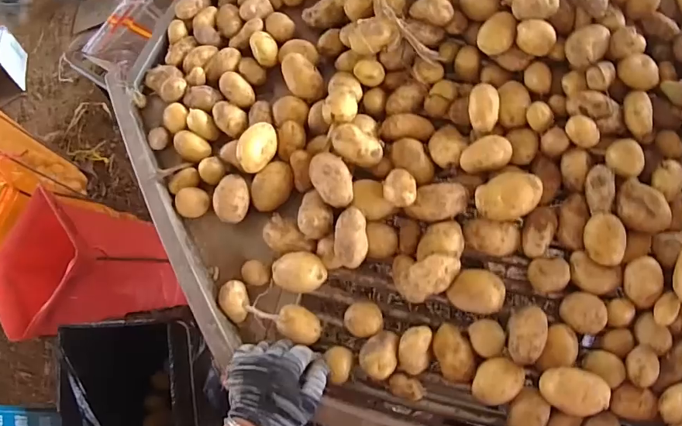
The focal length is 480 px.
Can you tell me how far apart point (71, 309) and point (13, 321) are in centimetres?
15.3

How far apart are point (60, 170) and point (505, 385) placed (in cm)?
159.8

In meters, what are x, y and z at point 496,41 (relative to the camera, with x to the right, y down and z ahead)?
(0.190, -0.204, 0.527)

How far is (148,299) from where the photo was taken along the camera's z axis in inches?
39.91

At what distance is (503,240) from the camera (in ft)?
1.653

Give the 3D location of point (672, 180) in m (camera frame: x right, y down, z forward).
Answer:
(0.380, -0.024, 0.448)

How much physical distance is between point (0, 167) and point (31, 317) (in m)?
0.377

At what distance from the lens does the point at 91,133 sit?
1.643 m

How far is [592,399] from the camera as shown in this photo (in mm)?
392

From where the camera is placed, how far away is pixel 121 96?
0.696 meters

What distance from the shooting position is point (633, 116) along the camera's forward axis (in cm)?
46.7

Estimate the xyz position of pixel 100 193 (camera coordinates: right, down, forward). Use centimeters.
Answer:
(-87.0, -5.0, 156.6)

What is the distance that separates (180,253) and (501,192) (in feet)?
1.281

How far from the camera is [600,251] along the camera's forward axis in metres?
0.449

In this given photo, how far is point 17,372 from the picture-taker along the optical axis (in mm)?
1398

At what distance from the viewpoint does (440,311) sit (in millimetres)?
537
